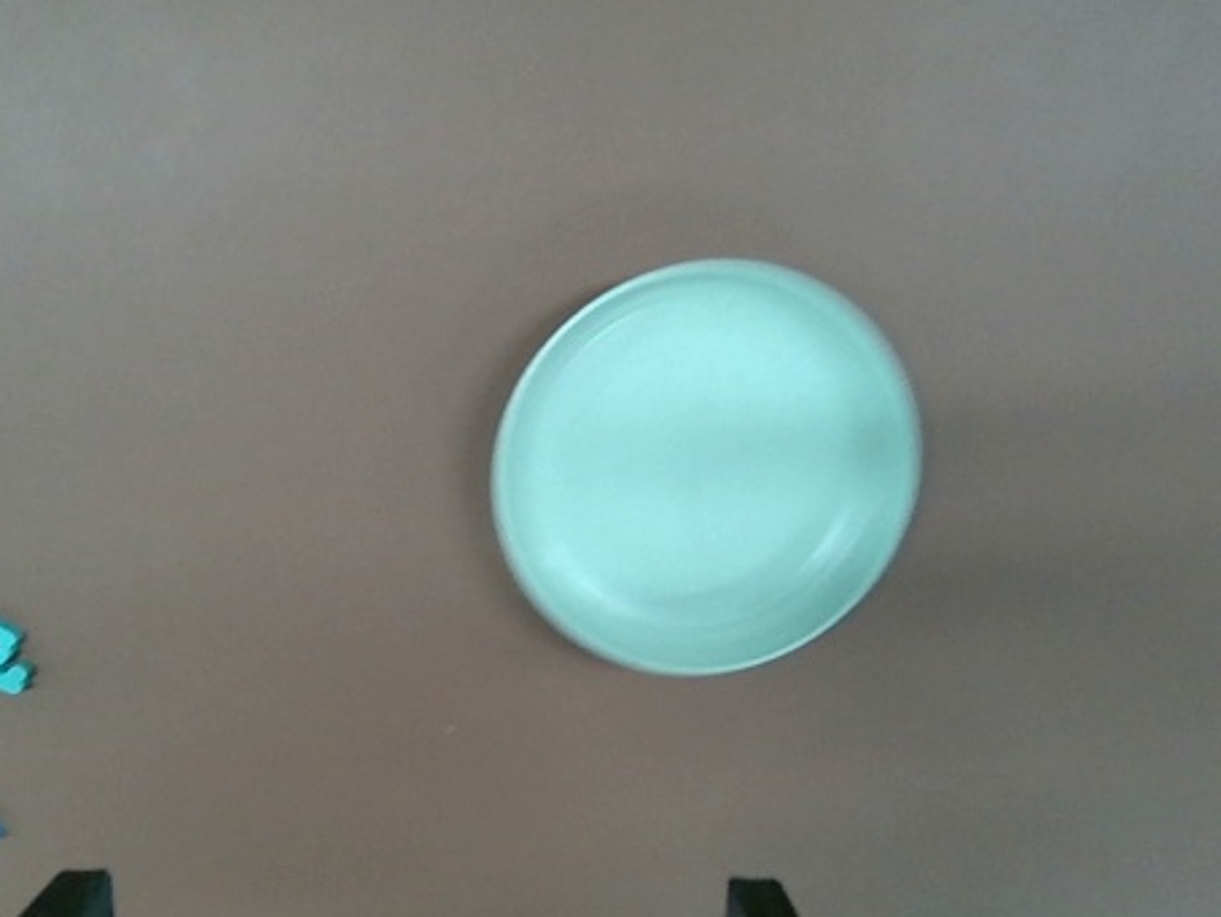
The mint-green plate width?
Options: 414 mm | 200 mm | 288 mm | 595 mm
-> 200 mm
Along the viewing direction, how far away is the mint-green plate?
Options: 505 mm | 354 mm
-> 505 mm
